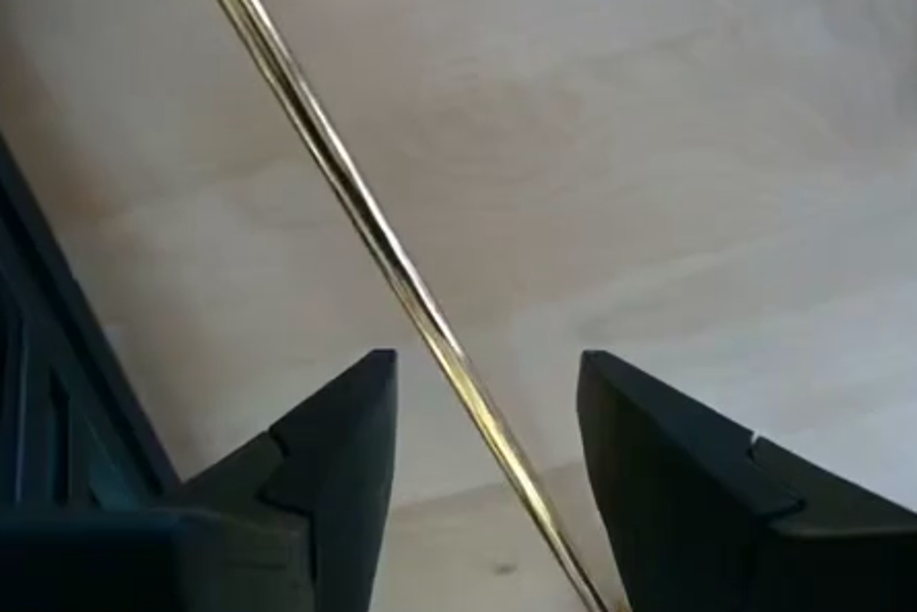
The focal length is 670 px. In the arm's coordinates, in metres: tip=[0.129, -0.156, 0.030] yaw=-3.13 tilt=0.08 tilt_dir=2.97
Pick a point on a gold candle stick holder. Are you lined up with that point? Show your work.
Gold candle stick holder: pixel (357, 213)
Spot straight below the gripper: (456, 280)
Offset right in the picture ≈ -0.022 m
Offset up in the picture ≈ 0.016 m
Picture right, in the arm's axes = (cos(yaw), sin(yaw)) = (cos(-3.13), sin(-3.13)) = (-1.000, -0.012)
Picture up, in the arm's axes = (-sin(yaw), cos(yaw)) = (0.012, -1.000)
Move = offset right × picture right + offset up × picture up = -0.022 × (-1.000, -0.012) + 0.016 × (0.012, -1.000) = (0.022, -0.016) m
Target = tip + move = (0.129, -0.156) + (0.022, -0.016) = (0.151, -0.172) m
Length of the move = √(0.022² + (-0.016)²) = 0.027 m
Lined up (within 0.02 m)? 0.027 ≥ 0.02, so no
